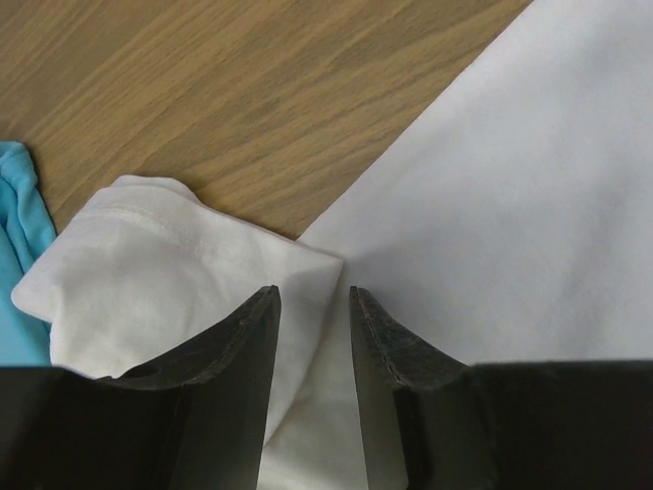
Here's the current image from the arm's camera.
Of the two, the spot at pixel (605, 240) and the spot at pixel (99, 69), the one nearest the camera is the spot at pixel (605, 240).
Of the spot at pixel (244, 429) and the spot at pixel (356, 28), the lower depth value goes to the spot at pixel (244, 429).
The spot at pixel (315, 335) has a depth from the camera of 0.157m.
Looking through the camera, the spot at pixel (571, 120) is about 0.111m away.
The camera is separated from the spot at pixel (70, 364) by 0.138m.
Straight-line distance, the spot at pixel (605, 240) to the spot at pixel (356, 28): 0.103m.
